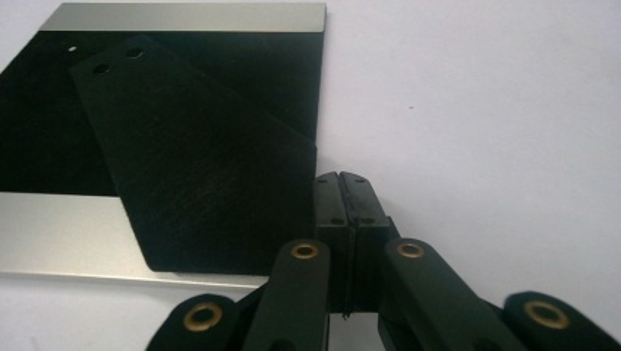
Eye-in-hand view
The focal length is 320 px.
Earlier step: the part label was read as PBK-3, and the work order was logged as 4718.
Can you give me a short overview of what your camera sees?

A thin black sheet with two round holes lies at an angle on a flat panel that has a black middle and silver bands. Both are on a plain, pale surface. My dark gripper fingers are close together beside the sheet's right edge.

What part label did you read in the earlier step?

The part label was PBK-3.

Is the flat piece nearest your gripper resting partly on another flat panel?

Yes, it overlaps the panel.

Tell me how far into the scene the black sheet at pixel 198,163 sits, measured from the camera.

The depth is 10.1cm.

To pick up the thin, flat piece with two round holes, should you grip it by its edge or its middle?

Edge

